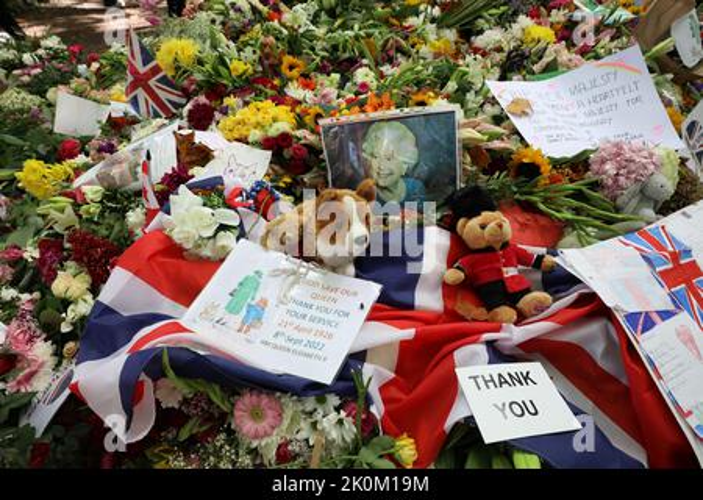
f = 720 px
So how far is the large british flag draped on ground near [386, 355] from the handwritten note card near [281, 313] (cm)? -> ~21.4cm
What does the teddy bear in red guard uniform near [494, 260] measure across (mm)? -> ~205mm
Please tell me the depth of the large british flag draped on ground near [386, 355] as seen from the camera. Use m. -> ~1.329m
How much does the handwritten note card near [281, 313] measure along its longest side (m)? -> ~0.315m
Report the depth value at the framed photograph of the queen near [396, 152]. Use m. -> ~1.567m
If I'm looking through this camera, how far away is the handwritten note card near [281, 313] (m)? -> ~1.363m
